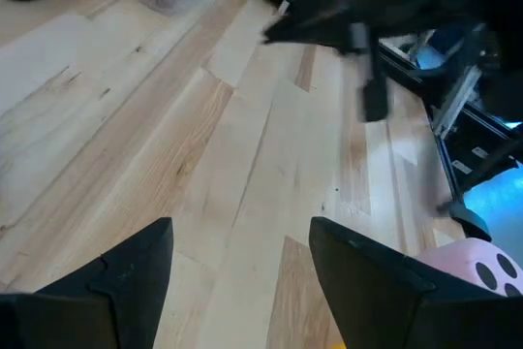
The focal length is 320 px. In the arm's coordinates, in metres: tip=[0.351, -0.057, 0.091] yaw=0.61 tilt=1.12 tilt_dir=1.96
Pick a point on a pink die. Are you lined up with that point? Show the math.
Pink die: at (469, 258)
Spot straight below the gripper: (164, 316)
Gap right in the image ≈ 0.171 m
Gap up in the image ≈ 0.033 m
Image right, in the arm's axes = (cos(yaw), sin(yaw)) = (cos(0.61), sin(0.61)) = (0.820, 0.573)
Image up, in the arm's axes = (-sin(yaw), cos(yaw)) = (-0.573, 0.820)
Move = gap right × image right + gap up × image up = 0.171 × (0.820, 0.573) + 0.033 × (-0.573, 0.820) = (0.121, 0.125) m
Goal = tip + move = (0.351, -0.057) + (0.121, 0.125) = (0.472, 0.068) m
Distance to move = √(0.121² + 0.125²) = 0.174 m
Lined up (within 0.02 m)? 0.174 ≥ 0.02, so no
